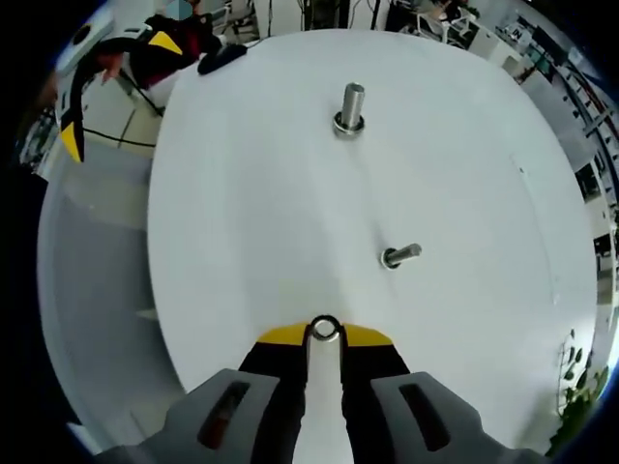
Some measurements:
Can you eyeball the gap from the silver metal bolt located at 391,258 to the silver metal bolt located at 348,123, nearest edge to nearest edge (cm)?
12.4 cm
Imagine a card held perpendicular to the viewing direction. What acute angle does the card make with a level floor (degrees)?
14°
